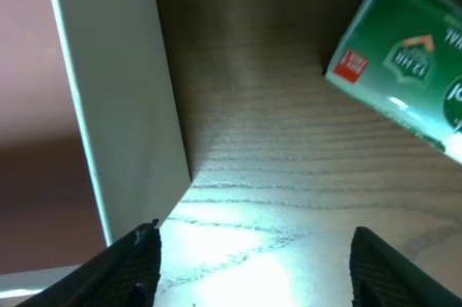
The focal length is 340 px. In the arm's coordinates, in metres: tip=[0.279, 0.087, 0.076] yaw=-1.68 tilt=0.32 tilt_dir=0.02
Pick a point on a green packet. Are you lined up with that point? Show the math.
Green packet: at (437, 69)
Where the gripper would land: (259, 176)
Error right in the picture ≈ 0.076 m
Error up in the picture ≈ 0.056 m
Picture right, in the arm's axes = (cos(yaw), sin(yaw)) = (cos(-1.68), sin(-1.68)) = (-0.109, -0.994)
Picture up, in the arm's axes = (-sin(yaw), cos(yaw)) = (0.994, -0.109)
Move = error right * picture right + error up * picture up = 0.076 * (-0.109, -0.994) + 0.056 * (0.994, -0.109) = (0.047, -0.082) m
New position = tip + move = (0.279, 0.087) + (0.047, -0.082) = (0.326, 0.005) m
Distance to move = sqrt(0.047^2 + (-0.082)^2) = 0.095 m
Lined up (within 0.02 m)? 0.095 >= 0.02, so no
